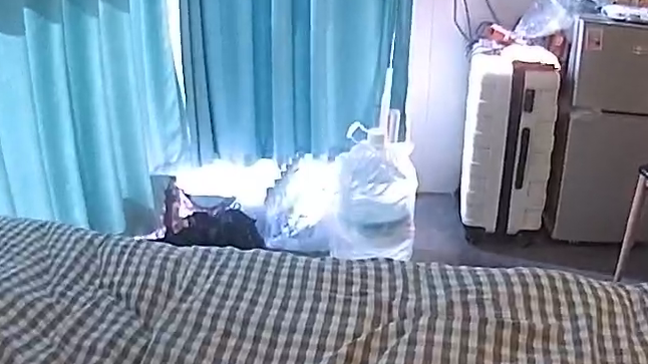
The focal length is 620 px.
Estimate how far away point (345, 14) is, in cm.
234.2
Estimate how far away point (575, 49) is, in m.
1.937
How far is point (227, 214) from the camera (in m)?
2.104
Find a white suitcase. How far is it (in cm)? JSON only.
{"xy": [510, 122], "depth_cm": 198.2}
